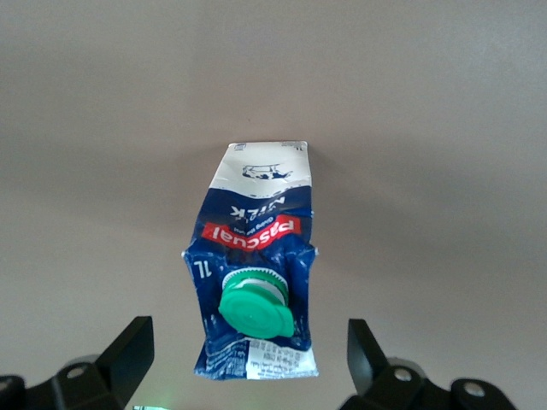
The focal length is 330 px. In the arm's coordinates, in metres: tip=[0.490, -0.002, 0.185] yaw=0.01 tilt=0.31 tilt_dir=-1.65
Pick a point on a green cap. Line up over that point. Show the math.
Green cap: pixel (253, 307)
Going straight down, the gripper lands at: (253, 326)
Offset right in the picture ≈ 0.002 m
Offset up in the picture ≈ 0.023 m
Picture right, in the arm's axes = (cos(yaw), sin(yaw)) = (cos(0.01), sin(0.01)) = (1.000, 0.010)
Picture up, in the arm's axes = (-sin(yaw), cos(yaw)) = (-0.010, 1.000)
Move = offset right * picture right + offset up * picture up = 0.002 * (1.000, 0.010) + 0.023 * (-0.010, 1.000) = (0.002, 0.023) m
New position = tip + move = (0.490, -0.002) + (0.002, 0.023) = (0.492, 0.021) m
Length of the move = sqrt(0.002^2 + 0.023^2) = 0.023 m
Lined up already (within 0.02 m)? 0.023 >= 0.02, so no
